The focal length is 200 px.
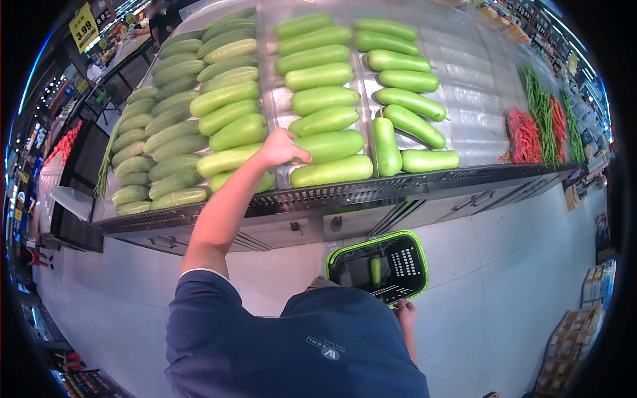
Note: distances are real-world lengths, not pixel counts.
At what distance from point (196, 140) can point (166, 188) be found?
18.9 centimetres

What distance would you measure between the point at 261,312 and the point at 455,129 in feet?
5.163

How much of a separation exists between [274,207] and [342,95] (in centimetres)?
39.8

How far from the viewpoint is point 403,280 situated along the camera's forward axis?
1207 mm

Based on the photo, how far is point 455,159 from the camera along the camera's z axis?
20.81 inches

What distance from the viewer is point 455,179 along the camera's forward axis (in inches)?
25.04

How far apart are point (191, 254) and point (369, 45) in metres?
0.719

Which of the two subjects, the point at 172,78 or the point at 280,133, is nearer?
the point at 280,133

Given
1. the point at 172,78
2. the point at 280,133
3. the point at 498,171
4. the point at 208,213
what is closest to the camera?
the point at 208,213

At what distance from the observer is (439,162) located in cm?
53.1

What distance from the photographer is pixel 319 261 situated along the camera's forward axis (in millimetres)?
1379

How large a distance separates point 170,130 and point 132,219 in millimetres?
411

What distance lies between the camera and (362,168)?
52.5 centimetres

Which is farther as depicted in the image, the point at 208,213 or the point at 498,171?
the point at 498,171

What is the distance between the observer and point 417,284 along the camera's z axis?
40.46 inches

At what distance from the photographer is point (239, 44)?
460 millimetres

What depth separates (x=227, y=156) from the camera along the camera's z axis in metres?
0.508

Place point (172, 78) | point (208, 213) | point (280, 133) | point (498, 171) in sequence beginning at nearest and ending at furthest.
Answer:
point (208, 213) → point (280, 133) → point (172, 78) → point (498, 171)

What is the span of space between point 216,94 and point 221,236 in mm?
425

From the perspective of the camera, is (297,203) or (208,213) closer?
(208,213)

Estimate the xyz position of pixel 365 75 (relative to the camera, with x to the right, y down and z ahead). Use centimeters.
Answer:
(16.5, -42.4, 56.7)

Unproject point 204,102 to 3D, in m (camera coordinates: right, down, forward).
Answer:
(-0.334, -0.301, 0.487)

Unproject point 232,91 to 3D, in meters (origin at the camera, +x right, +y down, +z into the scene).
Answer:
(-0.237, -0.318, 0.482)
